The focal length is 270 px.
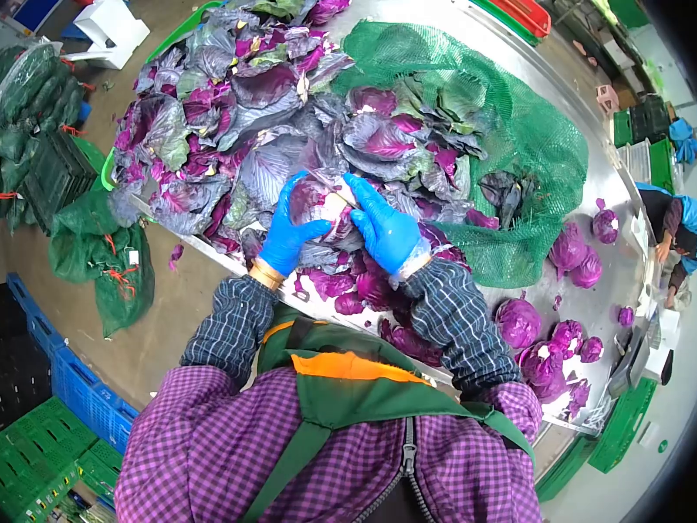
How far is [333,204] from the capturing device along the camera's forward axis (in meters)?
0.352

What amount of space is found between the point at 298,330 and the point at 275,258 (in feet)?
0.463

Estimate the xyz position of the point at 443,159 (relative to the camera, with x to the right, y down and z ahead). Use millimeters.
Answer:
(200, -209, 502)

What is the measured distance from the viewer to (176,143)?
0.429m

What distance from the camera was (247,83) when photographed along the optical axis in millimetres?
418

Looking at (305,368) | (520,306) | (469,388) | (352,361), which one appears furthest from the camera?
(520,306)

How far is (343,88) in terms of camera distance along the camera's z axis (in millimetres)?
483

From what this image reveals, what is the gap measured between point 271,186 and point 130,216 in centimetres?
49.9

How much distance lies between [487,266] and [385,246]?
299 millimetres

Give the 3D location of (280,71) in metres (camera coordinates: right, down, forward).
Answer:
(-0.123, -0.371, 0.413)

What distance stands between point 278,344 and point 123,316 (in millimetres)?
1140

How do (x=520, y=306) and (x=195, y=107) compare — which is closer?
(x=195, y=107)

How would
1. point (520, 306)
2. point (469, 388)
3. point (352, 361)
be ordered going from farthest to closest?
point (520, 306)
point (469, 388)
point (352, 361)

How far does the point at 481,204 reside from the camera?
1.871 feet

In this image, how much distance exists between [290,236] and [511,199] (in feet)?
1.642

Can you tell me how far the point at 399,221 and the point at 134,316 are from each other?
54.79 inches

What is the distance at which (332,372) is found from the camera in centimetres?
24.4

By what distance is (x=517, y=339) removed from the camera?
0.495m

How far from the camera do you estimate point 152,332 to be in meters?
1.222

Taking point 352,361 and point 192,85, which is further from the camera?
point 192,85

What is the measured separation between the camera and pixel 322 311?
53.3 centimetres

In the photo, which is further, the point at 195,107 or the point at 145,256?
the point at 145,256

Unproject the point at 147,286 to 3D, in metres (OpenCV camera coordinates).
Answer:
(-1.068, 0.142, 1.134)
